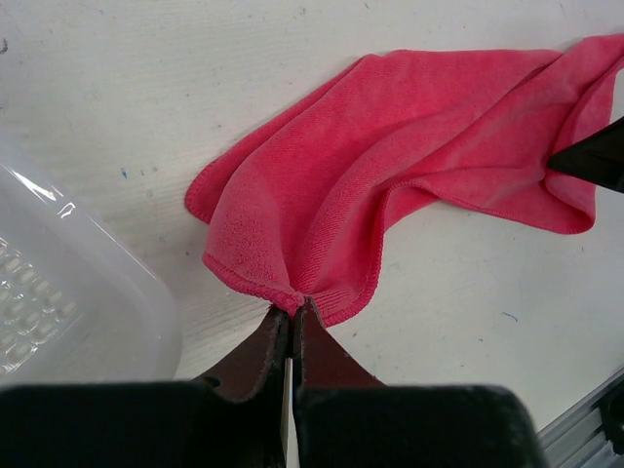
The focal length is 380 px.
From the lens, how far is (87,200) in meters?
0.230

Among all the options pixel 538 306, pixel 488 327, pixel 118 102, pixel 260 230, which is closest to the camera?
pixel 260 230

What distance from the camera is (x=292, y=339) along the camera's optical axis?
0.340ft

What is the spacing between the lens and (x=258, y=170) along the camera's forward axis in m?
0.255

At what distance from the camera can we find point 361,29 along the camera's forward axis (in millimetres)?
308

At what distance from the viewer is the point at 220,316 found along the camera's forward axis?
26.3cm

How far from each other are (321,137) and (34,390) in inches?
10.28

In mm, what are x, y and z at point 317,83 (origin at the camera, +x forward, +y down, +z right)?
(293, -119, -1)

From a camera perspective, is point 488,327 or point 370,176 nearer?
point 370,176

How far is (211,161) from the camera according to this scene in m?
0.260

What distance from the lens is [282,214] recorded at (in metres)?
0.265

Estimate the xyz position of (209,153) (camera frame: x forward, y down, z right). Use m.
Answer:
(0.259, -0.057, -0.075)

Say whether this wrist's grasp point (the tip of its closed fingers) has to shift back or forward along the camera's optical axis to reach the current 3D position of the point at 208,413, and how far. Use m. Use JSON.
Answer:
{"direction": "back", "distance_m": 0.111}

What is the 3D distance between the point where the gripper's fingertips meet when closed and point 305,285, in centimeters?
8.9

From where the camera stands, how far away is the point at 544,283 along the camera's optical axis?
40.5 centimetres

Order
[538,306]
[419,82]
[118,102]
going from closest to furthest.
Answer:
1. [118,102]
2. [419,82]
3. [538,306]

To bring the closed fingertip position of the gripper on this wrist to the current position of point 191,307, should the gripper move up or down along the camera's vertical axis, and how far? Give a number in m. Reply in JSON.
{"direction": "down", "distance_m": 0.023}

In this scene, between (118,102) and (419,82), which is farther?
(419,82)

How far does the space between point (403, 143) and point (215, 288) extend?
0.573 feet

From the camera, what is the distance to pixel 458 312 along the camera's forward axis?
0.353 meters

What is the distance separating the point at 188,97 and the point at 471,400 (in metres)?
0.265

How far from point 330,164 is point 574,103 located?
29.9 centimetres

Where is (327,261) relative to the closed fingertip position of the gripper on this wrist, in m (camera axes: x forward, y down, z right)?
(0.103, -0.008, 0.014)

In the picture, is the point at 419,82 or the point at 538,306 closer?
the point at 419,82

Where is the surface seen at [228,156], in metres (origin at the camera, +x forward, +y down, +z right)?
(0.260, -0.055, -0.061)

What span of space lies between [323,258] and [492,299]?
0.215m

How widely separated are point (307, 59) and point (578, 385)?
0.456m
